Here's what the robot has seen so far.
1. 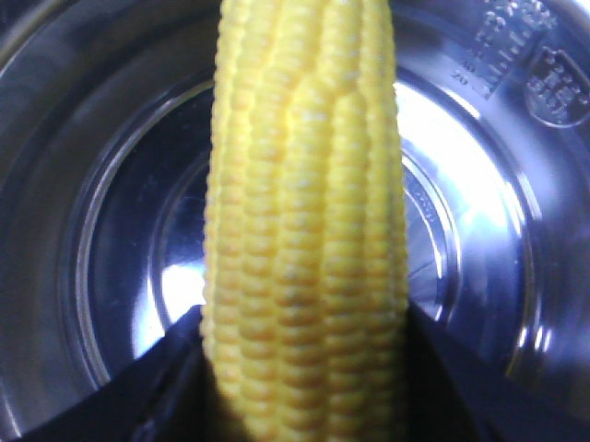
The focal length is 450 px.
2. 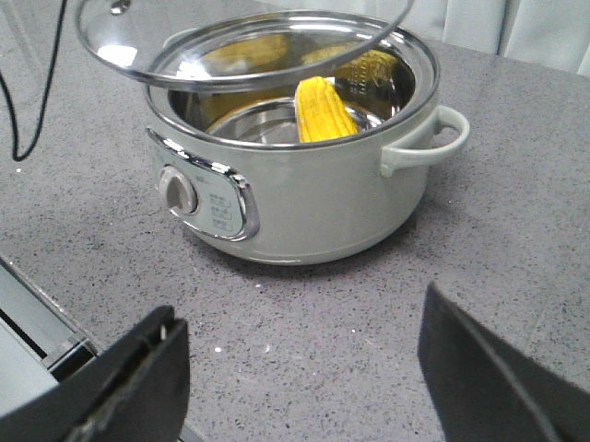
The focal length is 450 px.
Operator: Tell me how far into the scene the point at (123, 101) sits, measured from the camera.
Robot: 61.8 centimeters
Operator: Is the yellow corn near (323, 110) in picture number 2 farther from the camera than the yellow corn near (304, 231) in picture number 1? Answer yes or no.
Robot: yes
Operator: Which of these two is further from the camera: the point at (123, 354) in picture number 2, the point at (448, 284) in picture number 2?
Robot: the point at (448, 284) in picture number 2
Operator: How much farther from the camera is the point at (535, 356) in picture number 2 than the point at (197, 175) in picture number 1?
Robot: 12.0 centimeters
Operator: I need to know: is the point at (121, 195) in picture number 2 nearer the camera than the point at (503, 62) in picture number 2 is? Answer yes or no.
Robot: yes
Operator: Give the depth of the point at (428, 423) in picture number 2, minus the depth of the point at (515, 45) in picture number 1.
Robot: 13.7 centimeters
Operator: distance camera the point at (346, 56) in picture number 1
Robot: 8.9 centimeters
